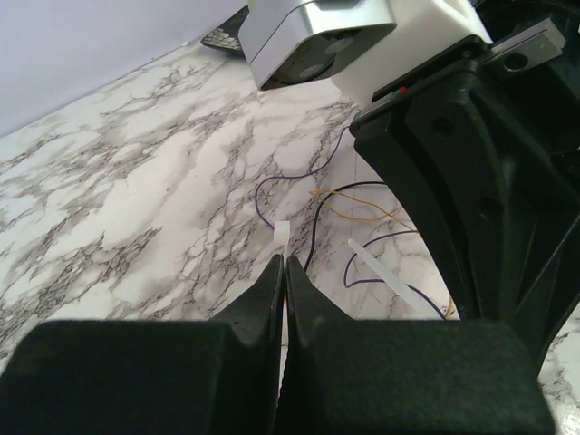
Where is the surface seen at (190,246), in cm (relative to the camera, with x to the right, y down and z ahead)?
(-9.2, 2.6, 32.8)

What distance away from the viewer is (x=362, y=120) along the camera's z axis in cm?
14.6

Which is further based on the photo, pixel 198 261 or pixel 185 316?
pixel 198 261

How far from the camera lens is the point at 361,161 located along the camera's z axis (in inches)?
15.40

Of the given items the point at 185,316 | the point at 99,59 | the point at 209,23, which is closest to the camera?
the point at 185,316

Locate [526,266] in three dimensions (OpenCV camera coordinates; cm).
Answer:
(9.2, 1.9, 13.7)

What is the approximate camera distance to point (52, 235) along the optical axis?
351 millimetres

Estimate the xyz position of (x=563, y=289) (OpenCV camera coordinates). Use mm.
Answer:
(110, 29, 142)

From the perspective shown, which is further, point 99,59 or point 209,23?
point 209,23

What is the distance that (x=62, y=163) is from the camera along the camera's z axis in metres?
0.430

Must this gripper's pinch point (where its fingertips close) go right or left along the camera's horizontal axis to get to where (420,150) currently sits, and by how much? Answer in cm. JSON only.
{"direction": "right", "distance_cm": 5.6}

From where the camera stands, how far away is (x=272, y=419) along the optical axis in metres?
0.076

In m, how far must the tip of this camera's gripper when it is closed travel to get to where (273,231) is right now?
0.184

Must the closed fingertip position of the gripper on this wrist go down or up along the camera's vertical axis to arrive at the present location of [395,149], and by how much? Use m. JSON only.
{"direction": "up", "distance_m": 0.044}

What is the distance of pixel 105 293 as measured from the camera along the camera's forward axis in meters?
0.301

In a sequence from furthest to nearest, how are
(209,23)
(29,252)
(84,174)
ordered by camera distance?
(209,23)
(84,174)
(29,252)

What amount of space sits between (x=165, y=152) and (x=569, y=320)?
16.67 inches

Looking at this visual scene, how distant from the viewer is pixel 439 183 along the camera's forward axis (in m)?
0.135

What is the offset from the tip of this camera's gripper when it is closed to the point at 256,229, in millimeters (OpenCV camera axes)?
(-25, -8, 187)

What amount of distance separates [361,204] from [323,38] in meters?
0.251

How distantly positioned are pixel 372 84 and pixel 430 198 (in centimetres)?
5.3

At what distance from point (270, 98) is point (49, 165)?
0.294 metres

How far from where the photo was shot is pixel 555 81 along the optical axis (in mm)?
113

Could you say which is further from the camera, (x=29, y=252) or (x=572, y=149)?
(x=29, y=252)

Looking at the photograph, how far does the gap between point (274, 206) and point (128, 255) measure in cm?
14.5

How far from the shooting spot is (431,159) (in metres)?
0.134

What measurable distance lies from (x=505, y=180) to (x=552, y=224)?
0.038 metres
